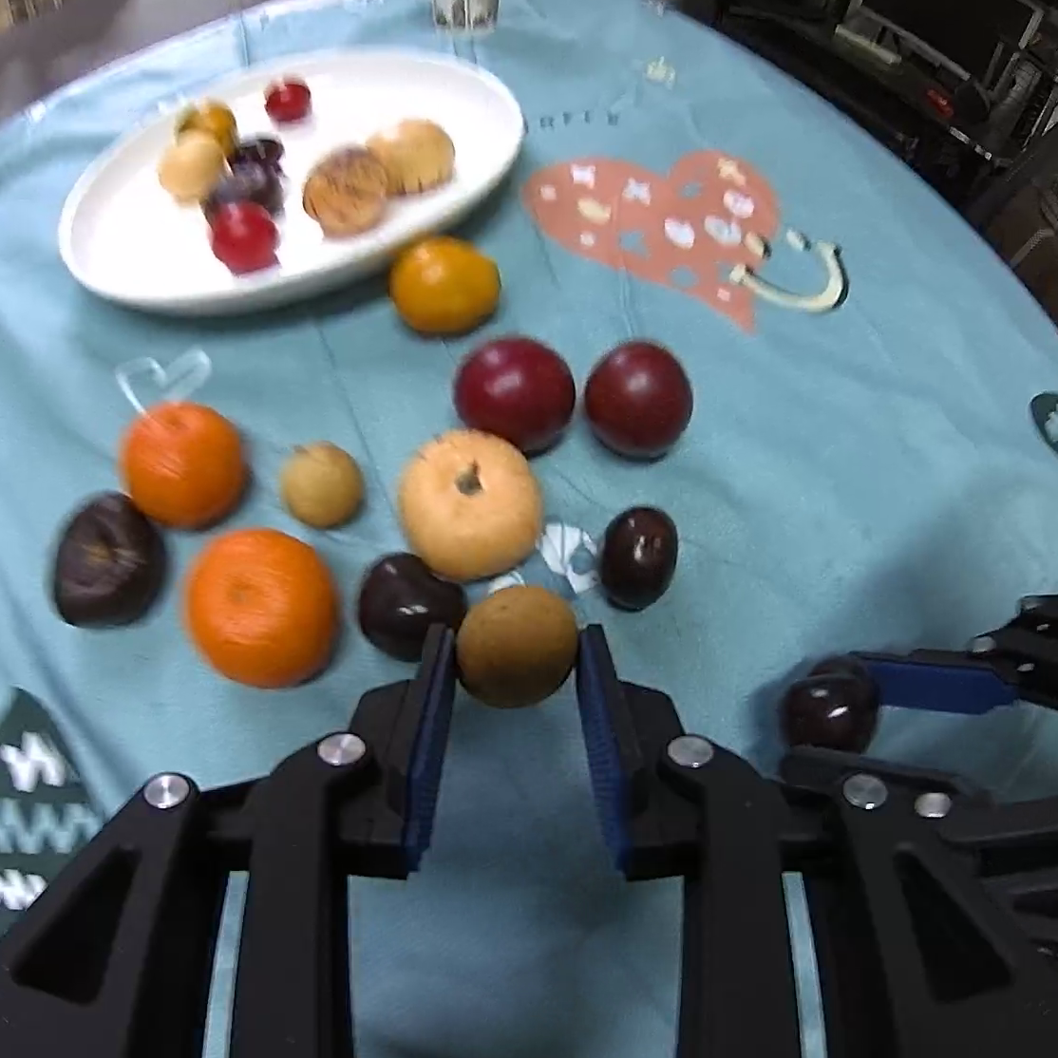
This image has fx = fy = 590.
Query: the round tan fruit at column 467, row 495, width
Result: That'd be about 4.2cm.
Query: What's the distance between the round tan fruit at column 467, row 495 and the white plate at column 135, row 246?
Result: roughly 24.0cm
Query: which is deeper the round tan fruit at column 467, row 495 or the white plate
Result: The white plate lies farther out.
